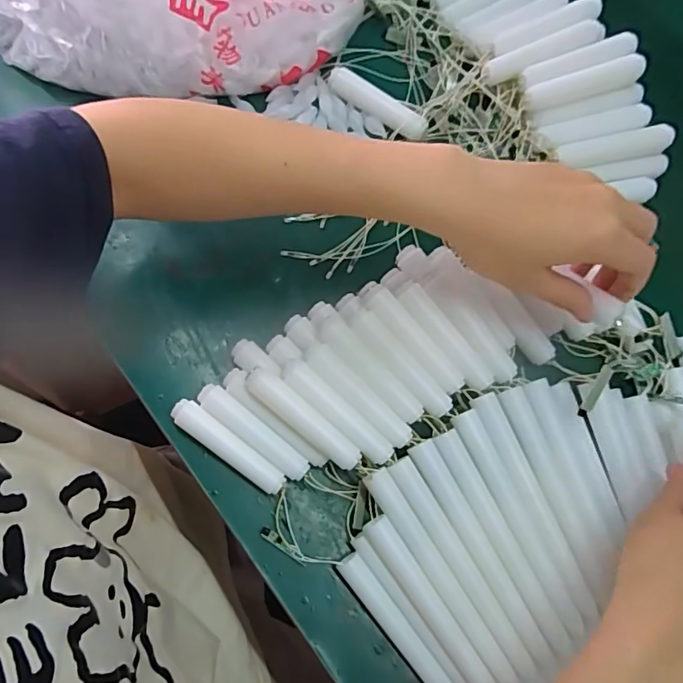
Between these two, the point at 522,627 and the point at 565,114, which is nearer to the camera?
the point at 522,627

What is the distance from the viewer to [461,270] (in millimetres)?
382

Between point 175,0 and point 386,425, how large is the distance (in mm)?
349

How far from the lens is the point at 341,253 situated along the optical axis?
40.6cm

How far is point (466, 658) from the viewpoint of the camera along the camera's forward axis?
0.290 metres

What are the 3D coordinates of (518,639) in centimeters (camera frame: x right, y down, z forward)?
(10.6, 18.4, 30.2)

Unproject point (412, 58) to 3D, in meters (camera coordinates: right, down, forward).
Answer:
(0.053, -0.239, 0.495)

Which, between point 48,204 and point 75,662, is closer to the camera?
point 75,662

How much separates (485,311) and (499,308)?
0.053ft

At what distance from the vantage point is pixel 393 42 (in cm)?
50.0

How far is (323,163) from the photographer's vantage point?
287mm

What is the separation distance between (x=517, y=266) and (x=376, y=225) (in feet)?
0.460

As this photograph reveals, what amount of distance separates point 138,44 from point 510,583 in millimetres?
483

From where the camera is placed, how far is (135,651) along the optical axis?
29.3 centimetres

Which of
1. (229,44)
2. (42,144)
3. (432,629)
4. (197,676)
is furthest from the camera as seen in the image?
(229,44)

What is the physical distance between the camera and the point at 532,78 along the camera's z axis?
0.446 metres

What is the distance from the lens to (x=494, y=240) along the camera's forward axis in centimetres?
30.6

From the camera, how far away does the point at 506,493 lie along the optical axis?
0.332 metres

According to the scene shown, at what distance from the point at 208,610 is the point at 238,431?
21.7cm

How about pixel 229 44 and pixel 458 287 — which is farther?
pixel 229 44

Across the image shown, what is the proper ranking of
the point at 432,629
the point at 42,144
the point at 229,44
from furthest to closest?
the point at 229,44 → the point at 432,629 → the point at 42,144

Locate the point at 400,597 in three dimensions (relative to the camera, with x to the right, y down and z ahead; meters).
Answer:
(0.035, 0.163, 0.300)

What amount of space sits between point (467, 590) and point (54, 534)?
25.3cm
